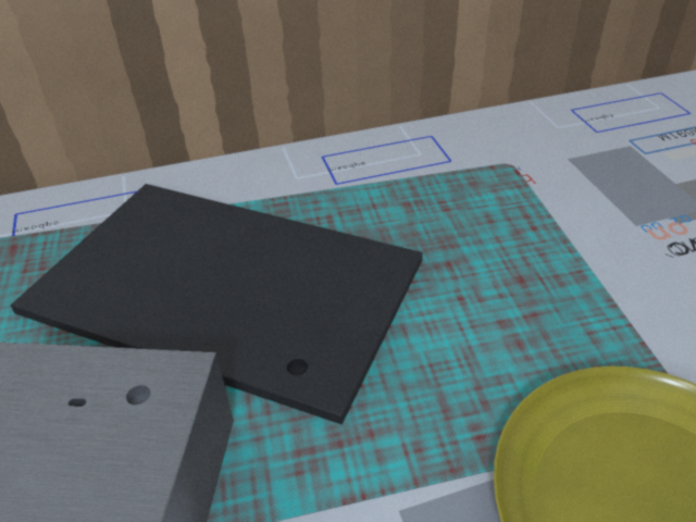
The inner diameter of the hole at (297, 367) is 11 millimeters.
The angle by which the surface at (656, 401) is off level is 26 deg.
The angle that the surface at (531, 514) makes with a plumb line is 66 deg.
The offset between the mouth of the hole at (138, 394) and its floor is 6 millimeters.
